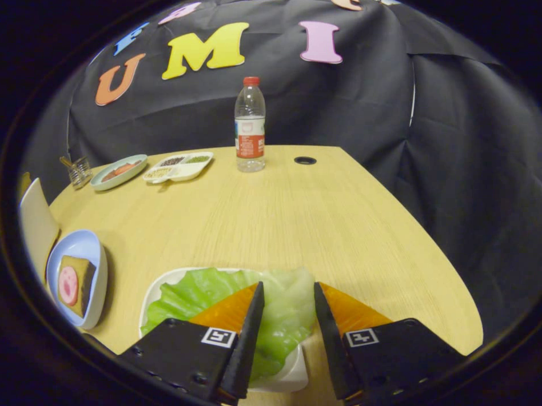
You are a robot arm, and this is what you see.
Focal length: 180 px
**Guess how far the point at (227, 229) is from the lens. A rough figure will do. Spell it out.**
twenty-four centimetres

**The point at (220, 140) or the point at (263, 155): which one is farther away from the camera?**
the point at (220, 140)

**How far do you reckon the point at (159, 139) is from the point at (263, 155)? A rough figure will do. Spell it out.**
fifty-six centimetres

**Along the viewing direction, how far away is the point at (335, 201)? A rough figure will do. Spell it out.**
thirty centimetres

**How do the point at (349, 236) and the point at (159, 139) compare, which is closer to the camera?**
the point at (349, 236)

